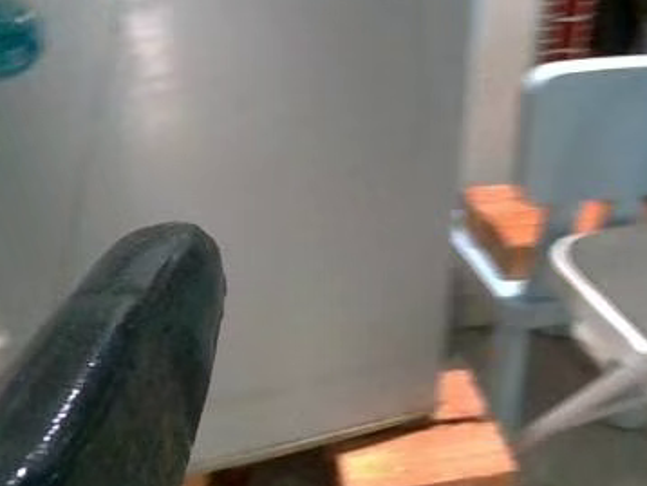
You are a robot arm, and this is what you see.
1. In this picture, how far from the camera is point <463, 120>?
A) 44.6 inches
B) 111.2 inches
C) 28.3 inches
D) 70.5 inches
C
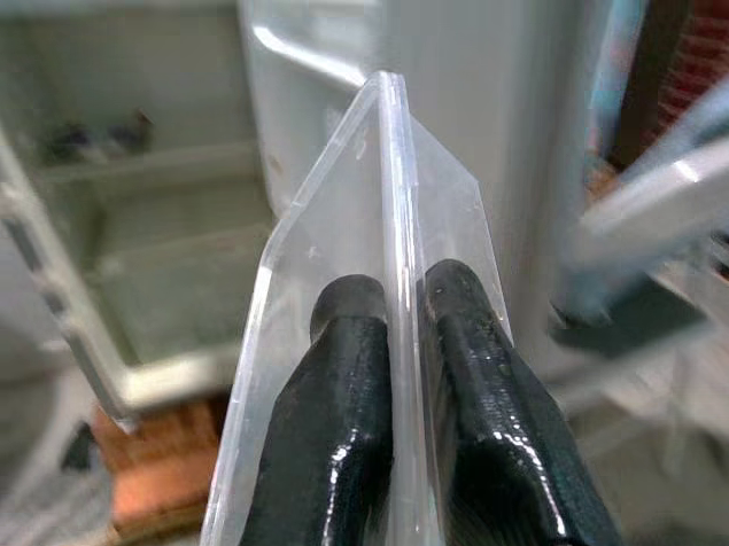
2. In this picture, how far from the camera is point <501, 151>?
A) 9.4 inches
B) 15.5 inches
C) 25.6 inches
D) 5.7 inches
A
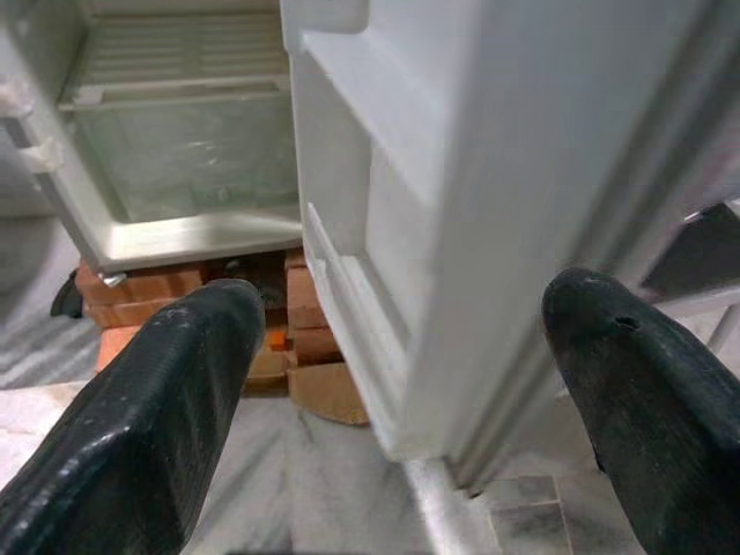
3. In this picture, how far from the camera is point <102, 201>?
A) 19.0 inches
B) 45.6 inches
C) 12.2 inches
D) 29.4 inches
D
